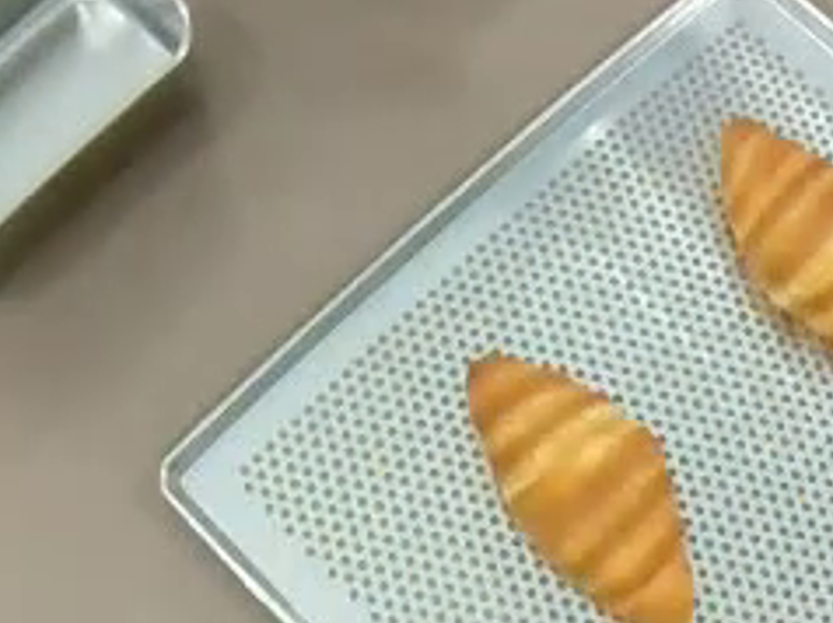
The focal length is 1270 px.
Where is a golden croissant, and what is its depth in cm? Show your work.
Location: (586, 484)
Opposite edges: (517, 519), (664, 463)
Apparent size = √((664 - 517)² + (519 - 463)²) = 157 px
Actual size ≈ 6.7 cm
Distance = focal length · actual size / apparent size = 1270 · 6.7 / 157 = 54.2 cm
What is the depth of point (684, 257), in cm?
60.3
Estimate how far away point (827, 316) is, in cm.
57.4
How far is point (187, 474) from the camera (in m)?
0.565
